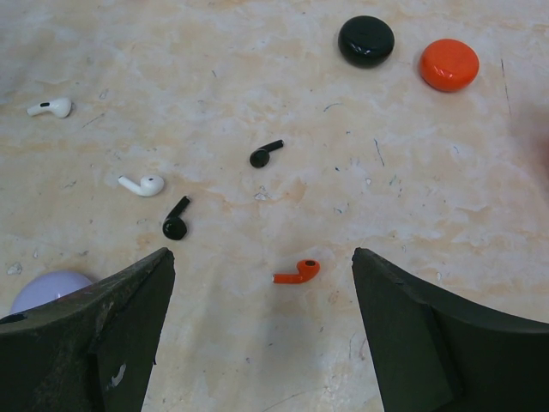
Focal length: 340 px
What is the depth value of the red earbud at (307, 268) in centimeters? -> ~22.0cm.
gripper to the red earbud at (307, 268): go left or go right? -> Right.
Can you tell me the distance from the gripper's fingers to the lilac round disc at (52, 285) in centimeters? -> ~14.1cm.
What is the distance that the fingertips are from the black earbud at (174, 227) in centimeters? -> ~10.2cm.
